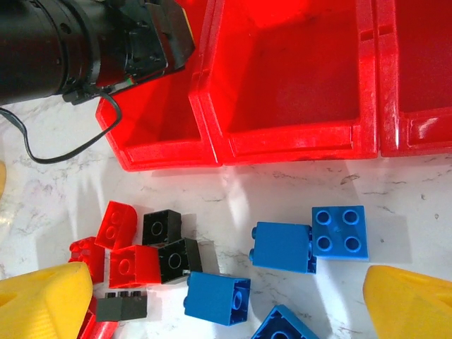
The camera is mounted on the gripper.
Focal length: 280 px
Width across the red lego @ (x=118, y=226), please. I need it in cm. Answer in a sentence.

I'd put it at 3.7 centimetres.

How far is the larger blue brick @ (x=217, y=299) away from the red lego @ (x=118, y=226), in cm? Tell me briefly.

About 13.7 centimetres.

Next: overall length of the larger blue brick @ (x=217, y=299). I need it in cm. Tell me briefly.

4.8 centimetres or so.

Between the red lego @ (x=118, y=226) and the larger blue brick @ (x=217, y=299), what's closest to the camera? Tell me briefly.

Going with the larger blue brick.

